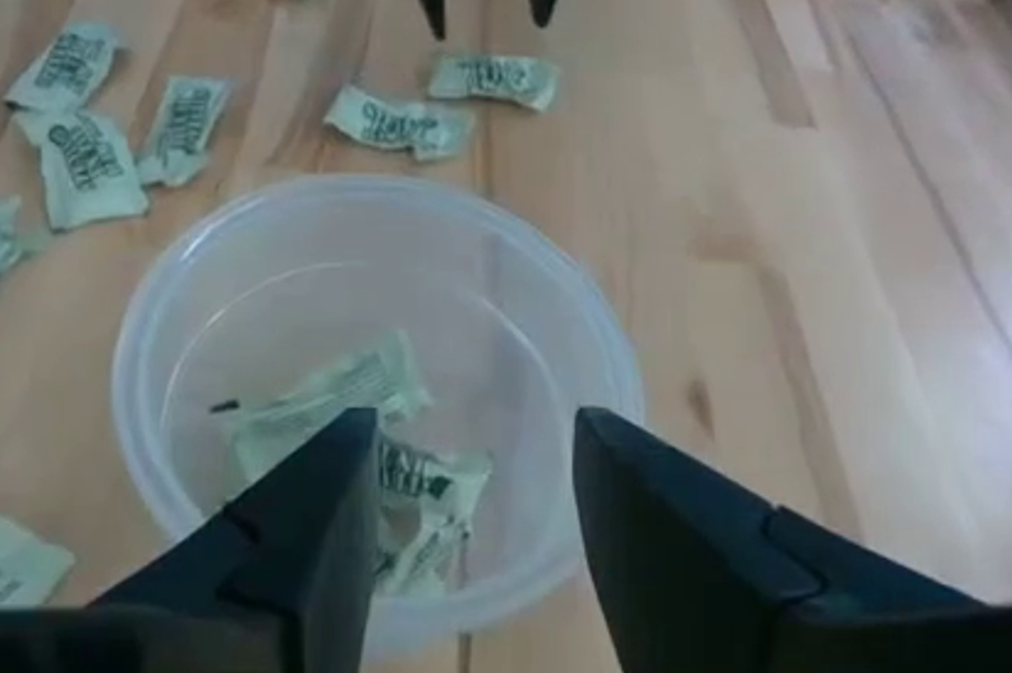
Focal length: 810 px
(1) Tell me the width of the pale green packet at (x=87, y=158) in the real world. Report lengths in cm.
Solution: 3.1 centimetres.
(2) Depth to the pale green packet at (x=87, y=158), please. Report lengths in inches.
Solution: 11.4 inches.
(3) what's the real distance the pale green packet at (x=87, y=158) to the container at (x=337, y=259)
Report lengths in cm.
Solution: 14.3 centimetres.
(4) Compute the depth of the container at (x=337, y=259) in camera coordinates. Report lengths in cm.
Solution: 19.7 centimetres.
